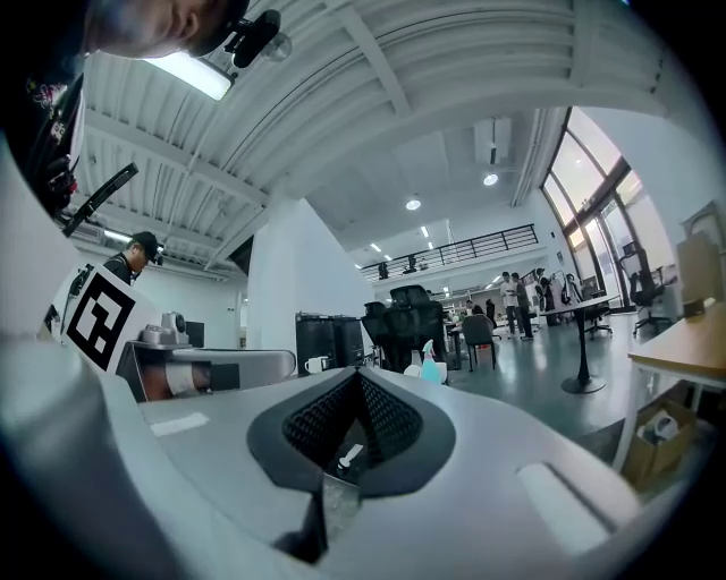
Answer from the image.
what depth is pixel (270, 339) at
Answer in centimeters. ~134.8cm
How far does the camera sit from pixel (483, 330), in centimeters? ~197.2cm
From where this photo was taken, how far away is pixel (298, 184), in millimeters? ~1575mm
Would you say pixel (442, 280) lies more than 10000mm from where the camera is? No
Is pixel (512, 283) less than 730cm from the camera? Yes
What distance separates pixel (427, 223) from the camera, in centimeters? ~664.6cm
